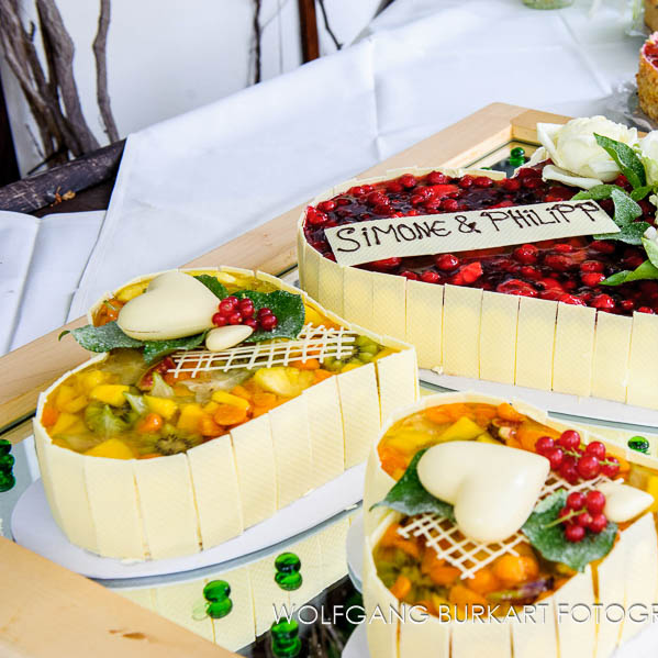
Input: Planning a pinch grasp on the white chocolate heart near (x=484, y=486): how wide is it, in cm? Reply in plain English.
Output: The true width of the white chocolate heart near (x=484, y=486) is 6.9 cm.
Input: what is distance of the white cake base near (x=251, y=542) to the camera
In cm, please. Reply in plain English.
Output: The z-distance from the camera to the white cake base near (x=251, y=542) is 94.1 cm.
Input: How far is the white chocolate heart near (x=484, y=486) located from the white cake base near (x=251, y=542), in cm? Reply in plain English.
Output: A straight line from the white chocolate heart near (x=484, y=486) to the white cake base near (x=251, y=542) would be 19.1 cm long.
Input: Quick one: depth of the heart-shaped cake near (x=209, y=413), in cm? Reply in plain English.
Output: In camera coordinates, the heart-shaped cake near (x=209, y=413) has a depth of 93.7 cm.
